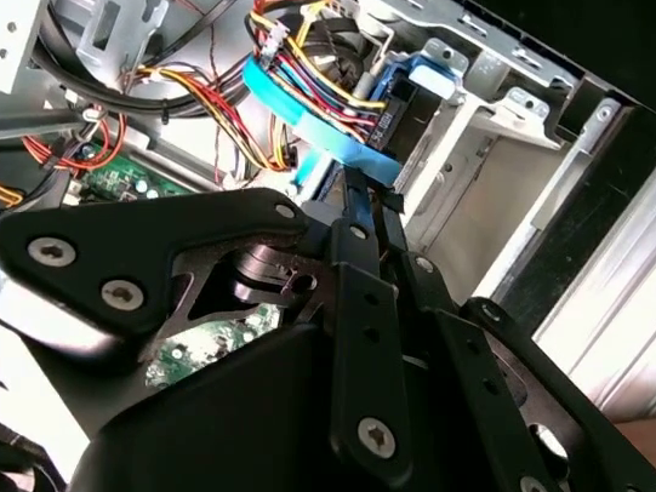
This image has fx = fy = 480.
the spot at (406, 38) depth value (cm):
19.9
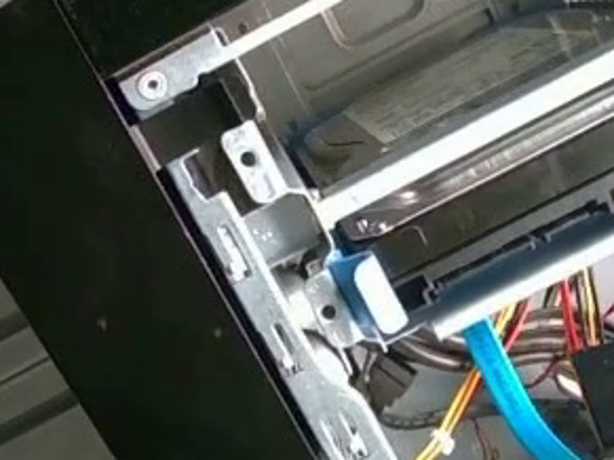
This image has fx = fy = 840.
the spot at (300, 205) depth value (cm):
17.2
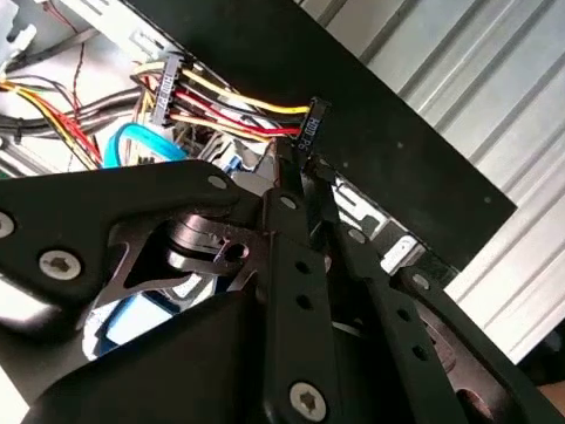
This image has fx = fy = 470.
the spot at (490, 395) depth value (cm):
9.9
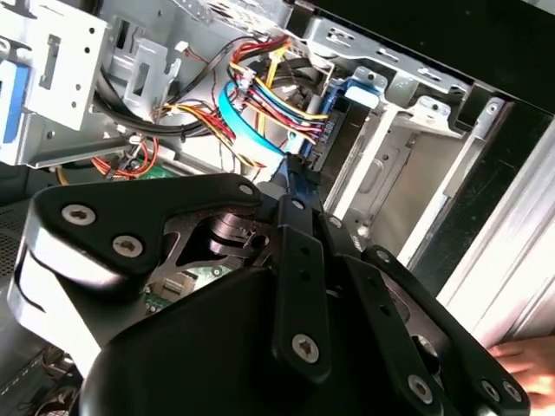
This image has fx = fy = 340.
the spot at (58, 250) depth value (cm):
6.5
